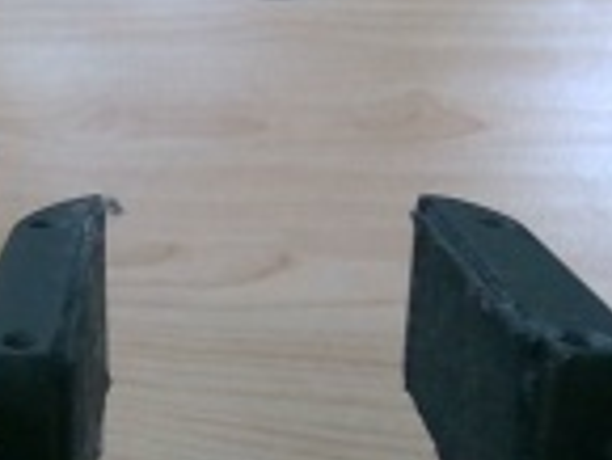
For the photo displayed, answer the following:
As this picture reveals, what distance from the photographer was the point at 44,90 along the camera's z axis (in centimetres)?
32.6

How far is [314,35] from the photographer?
0.33 m

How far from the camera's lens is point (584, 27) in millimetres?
316

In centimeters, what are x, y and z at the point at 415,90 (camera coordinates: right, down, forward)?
(3.4, -4.5, 30.1)

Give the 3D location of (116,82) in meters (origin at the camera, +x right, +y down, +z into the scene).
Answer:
(-0.069, -0.053, 0.324)

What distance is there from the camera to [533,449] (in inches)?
3.13

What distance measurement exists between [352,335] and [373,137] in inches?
3.06

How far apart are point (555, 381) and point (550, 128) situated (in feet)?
0.70

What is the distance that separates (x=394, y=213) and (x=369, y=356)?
0.05 meters

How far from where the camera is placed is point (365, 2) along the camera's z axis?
34.3 cm

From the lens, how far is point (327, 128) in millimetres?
291

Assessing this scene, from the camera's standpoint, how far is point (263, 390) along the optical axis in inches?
8.67

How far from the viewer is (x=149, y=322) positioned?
0.24 m

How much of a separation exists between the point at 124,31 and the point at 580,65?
16.5cm

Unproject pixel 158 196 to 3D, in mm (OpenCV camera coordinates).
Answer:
(-45, -10, 276)

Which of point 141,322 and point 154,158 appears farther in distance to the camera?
point 154,158

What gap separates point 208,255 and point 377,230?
47 millimetres

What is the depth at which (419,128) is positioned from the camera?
28.6 centimetres

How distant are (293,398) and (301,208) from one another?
66 mm
